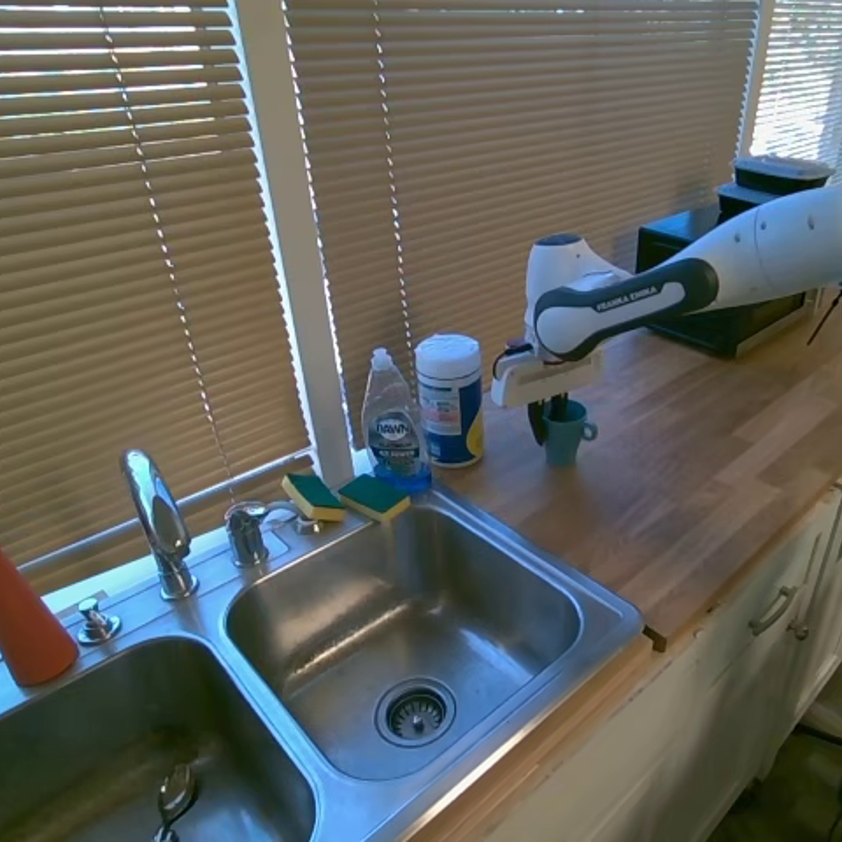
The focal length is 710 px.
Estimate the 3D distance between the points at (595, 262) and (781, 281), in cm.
27.4
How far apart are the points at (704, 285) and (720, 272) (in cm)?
2.3
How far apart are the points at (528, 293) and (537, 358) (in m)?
0.10
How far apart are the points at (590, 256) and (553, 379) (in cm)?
21.2
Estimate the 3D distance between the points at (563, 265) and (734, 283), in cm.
26.3
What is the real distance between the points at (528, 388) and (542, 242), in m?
0.22
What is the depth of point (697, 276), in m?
0.81
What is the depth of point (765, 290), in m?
0.81
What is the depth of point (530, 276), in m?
1.02
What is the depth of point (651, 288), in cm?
83.7
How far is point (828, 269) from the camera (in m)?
0.76
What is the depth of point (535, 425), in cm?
116.1
